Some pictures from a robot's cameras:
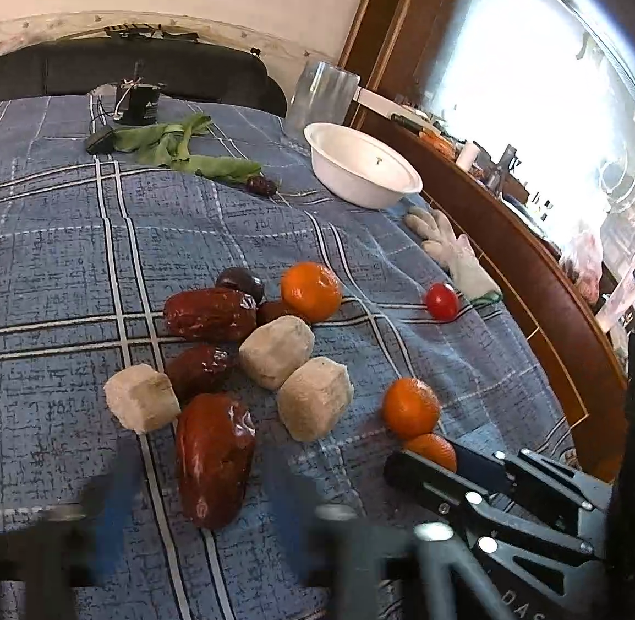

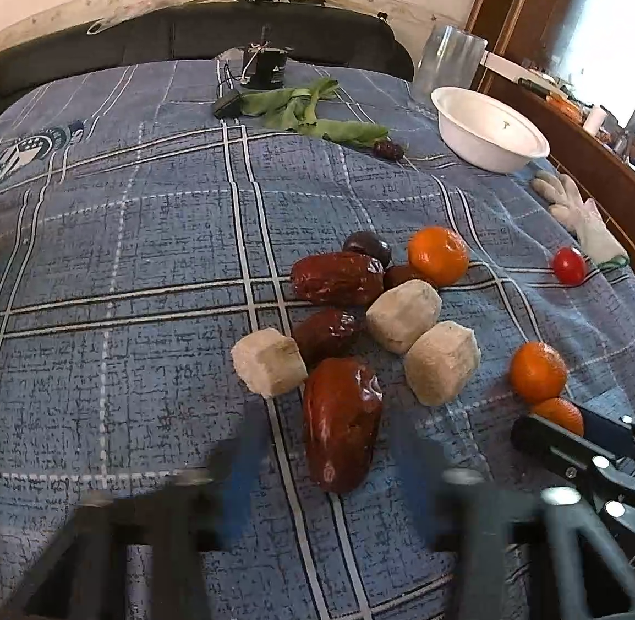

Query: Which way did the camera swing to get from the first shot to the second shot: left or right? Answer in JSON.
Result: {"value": "left"}
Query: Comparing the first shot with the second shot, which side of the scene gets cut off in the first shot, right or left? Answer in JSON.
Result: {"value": "left"}
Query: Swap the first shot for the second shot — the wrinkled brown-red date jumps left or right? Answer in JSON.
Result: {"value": "right"}
